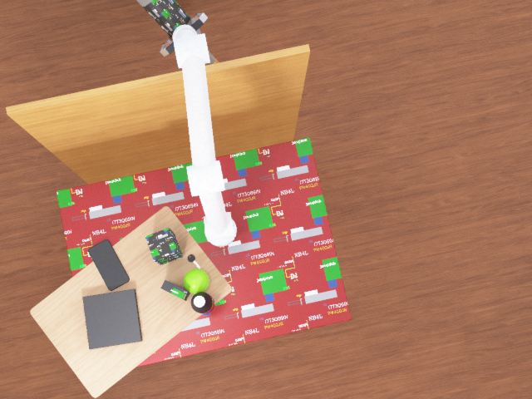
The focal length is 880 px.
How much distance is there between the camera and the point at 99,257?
2.62 meters

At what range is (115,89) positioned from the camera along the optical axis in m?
2.29

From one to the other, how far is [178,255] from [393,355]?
1.27 meters

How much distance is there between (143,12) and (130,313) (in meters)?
1.56

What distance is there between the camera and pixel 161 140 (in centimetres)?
293.0

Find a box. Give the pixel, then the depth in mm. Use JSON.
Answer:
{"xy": [112, 318], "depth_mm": 2575}

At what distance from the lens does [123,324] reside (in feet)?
8.44

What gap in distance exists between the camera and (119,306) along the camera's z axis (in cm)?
258.0

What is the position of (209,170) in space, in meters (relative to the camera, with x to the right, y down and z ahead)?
(-0.131, -0.067, 2.050)

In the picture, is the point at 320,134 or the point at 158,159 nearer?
the point at 158,159

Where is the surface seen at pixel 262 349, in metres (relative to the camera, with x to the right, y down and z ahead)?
(-0.015, 0.592, 3.462)

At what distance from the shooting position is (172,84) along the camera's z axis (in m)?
2.33

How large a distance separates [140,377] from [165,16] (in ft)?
5.36

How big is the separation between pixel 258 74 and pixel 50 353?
1.63 meters

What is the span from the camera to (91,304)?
2580 mm

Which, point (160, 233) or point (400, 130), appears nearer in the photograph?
point (160, 233)

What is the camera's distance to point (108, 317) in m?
2.58

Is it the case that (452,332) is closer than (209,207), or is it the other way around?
(209,207)
